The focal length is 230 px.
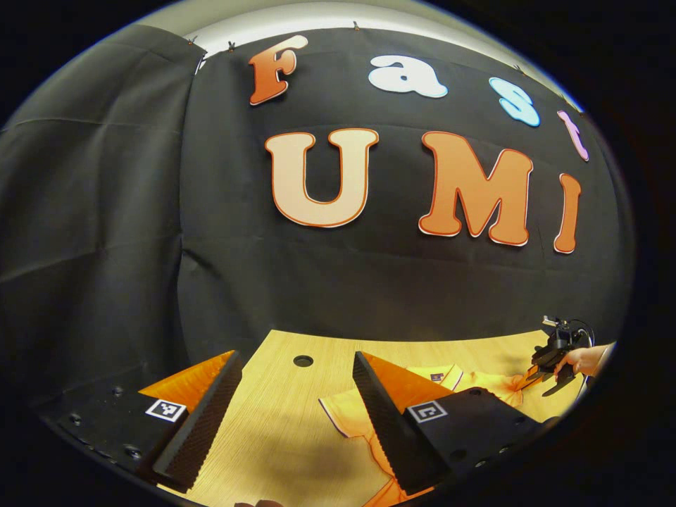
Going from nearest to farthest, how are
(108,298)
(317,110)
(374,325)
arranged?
(108,298)
(317,110)
(374,325)

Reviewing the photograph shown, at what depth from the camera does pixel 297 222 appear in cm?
62.5

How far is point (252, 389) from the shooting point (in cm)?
39.9

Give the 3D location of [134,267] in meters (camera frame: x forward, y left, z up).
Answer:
(0.419, 0.539, -0.041)

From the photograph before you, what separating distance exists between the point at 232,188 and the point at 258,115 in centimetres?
28.8

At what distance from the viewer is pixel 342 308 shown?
26.53 inches

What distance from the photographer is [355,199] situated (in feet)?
1.898

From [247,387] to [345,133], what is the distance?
2.502 feet

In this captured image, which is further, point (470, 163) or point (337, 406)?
point (470, 163)

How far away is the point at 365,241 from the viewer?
0.609 meters

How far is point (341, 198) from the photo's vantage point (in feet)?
1.919

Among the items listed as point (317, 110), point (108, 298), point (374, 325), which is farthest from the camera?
point (374, 325)

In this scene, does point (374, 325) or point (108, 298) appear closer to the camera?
point (108, 298)

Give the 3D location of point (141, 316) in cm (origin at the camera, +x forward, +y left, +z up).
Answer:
(43.0, 54.4, -20.4)

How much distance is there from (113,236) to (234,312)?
1.555ft

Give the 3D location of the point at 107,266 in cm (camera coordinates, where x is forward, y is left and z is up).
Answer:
(34.6, 57.9, -3.3)

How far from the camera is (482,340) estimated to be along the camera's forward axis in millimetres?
622

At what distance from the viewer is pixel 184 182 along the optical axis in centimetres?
53.5

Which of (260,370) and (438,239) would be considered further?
(438,239)

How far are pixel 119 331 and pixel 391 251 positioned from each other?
2.643ft

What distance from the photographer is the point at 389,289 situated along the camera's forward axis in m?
0.633

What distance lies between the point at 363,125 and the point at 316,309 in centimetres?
63.3

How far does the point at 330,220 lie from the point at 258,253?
25.3cm
